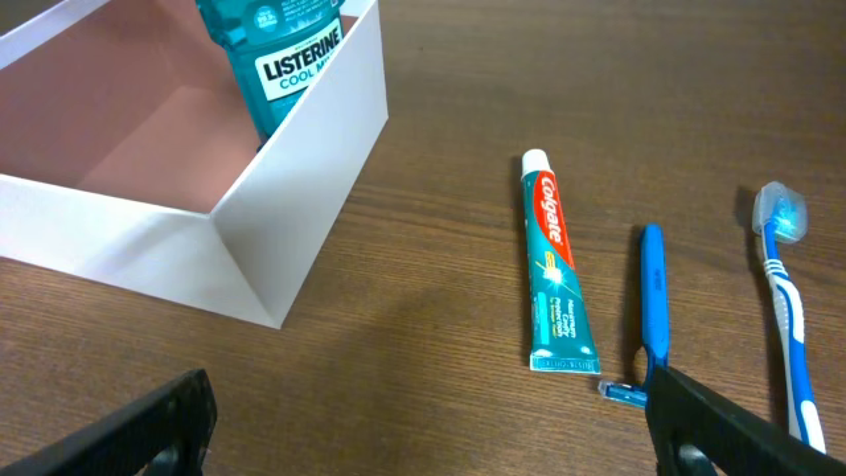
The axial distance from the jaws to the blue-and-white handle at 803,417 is 7 cm.
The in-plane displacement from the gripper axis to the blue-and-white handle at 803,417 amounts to 17 cm right and 8 cm down.
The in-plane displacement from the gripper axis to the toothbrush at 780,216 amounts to 21 cm right and 2 cm down.
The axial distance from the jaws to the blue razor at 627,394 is 8 cm.
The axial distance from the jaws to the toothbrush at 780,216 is 16 cm.
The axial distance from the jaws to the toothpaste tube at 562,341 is 10 cm.
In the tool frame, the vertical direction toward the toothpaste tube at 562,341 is down.
